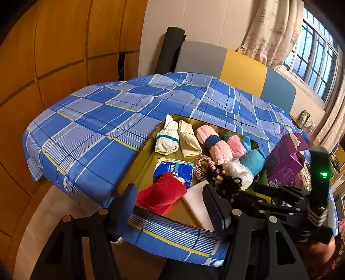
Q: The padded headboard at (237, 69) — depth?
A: 81.3 centimetres
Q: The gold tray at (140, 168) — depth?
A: 26.6 centimetres
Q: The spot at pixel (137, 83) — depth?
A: 71.3 centimetres
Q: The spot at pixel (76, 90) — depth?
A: 64.8 centimetres
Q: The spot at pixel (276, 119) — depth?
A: 64.0 centimetres
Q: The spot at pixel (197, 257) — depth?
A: 17.8 centimetres
